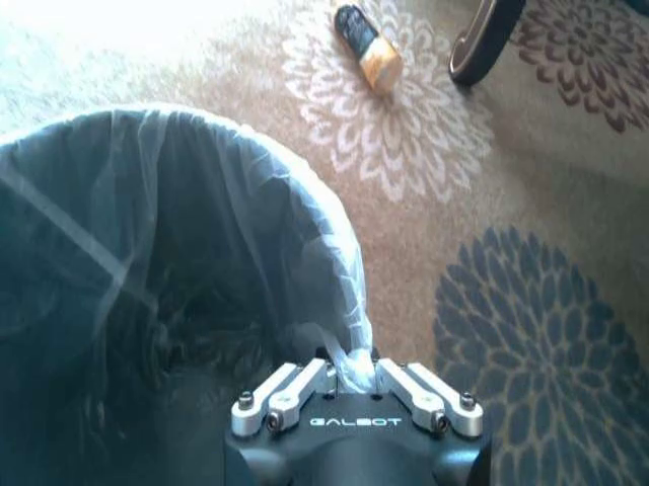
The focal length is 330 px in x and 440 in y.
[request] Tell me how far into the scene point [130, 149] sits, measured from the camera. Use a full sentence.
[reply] From where the picture was taken, point [130, 149] is about 0.188 meters away.
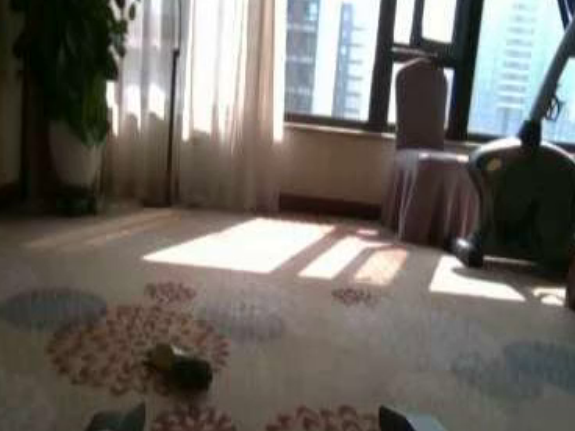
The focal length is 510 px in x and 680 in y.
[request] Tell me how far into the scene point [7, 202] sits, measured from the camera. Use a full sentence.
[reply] From where the picture was taken, point [7, 202] is about 3.100 meters away.
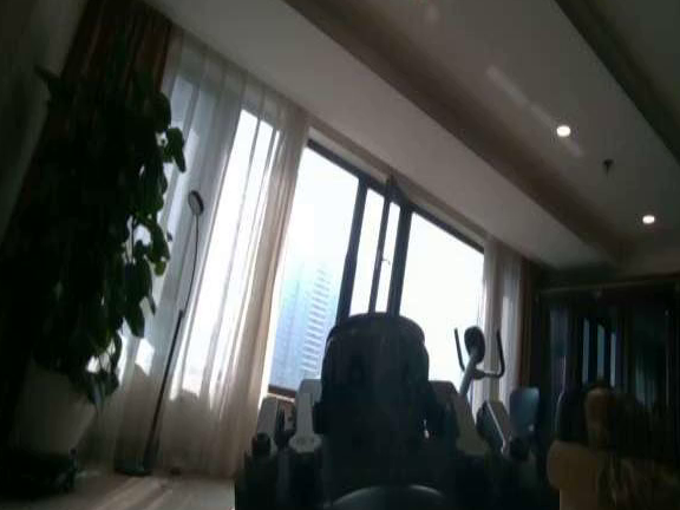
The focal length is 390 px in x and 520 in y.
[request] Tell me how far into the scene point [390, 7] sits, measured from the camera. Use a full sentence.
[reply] From where the picture was taken, point [390, 7] is about 2.563 meters away.
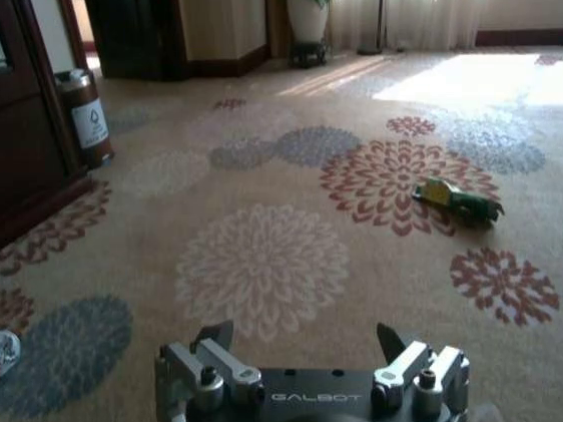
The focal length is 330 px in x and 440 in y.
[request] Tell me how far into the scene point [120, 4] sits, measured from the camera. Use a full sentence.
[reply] From where the picture was taken, point [120, 4] is about 2.553 meters away.
